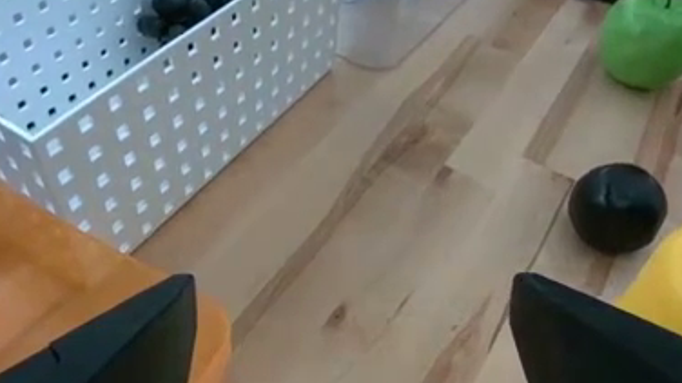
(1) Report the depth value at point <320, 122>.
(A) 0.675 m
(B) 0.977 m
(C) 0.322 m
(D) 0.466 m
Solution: D
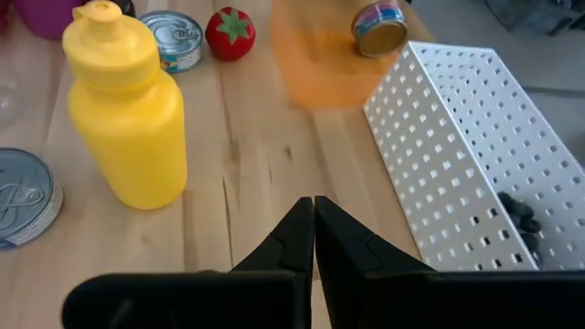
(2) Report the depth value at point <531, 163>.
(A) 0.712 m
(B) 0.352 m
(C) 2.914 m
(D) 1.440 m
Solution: B
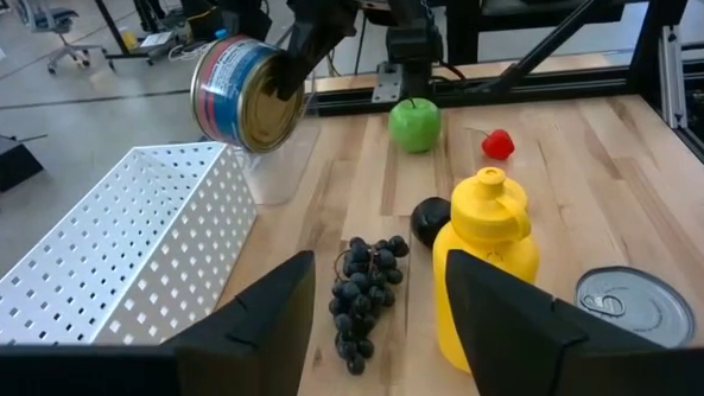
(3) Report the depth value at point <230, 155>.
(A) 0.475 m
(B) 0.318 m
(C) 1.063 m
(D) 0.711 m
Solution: A
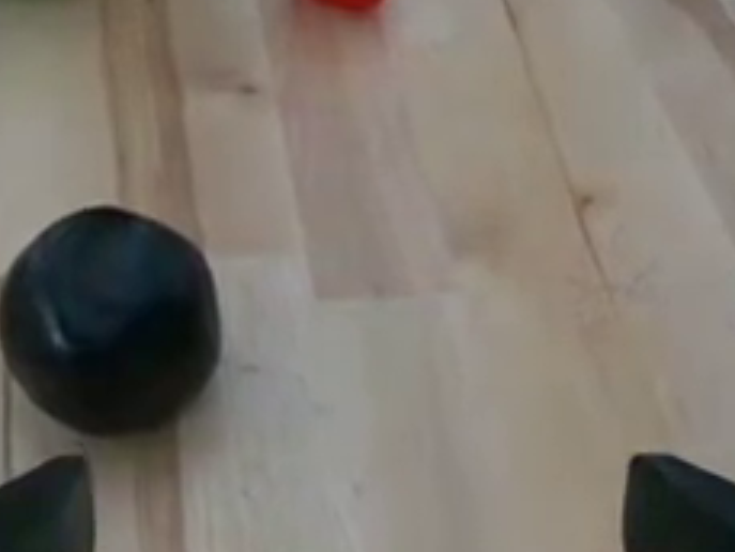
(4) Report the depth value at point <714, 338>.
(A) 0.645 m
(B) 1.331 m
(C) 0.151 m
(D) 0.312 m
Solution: D
